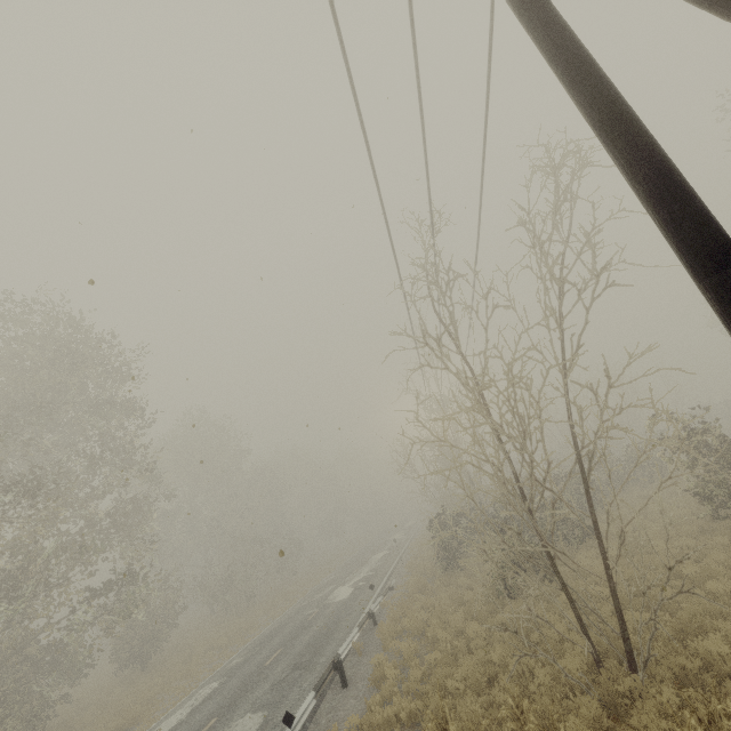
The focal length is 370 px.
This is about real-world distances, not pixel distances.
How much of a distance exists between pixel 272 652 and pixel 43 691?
33.0 feet

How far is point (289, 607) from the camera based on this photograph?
2619 cm

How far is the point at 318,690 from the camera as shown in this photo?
10.2 metres

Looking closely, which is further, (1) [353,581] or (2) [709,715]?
(1) [353,581]

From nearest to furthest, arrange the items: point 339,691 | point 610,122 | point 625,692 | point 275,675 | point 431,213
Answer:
point 610,122 < point 625,692 < point 431,213 < point 339,691 < point 275,675

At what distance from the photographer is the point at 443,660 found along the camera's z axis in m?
10.0

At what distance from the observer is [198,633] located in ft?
90.1

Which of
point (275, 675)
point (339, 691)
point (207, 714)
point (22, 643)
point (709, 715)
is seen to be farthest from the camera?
point (22, 643)

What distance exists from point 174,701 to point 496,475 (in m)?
17.5

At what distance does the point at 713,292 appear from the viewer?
2189 mm

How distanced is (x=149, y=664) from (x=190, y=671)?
716cm

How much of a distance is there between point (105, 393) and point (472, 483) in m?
22.8

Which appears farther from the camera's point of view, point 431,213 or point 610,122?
point 431,213

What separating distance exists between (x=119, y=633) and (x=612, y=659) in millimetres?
25867

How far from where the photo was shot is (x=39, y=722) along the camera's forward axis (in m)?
16.0

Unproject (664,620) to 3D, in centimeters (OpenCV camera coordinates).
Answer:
(715, 611, 875)

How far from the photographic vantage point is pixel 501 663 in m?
9.26

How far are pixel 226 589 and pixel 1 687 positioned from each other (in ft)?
56.1

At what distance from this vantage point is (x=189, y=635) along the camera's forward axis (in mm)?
28344

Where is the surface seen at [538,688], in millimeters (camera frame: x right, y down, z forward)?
(3824, 7131, 8078)

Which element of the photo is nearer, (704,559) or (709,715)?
(709,715)
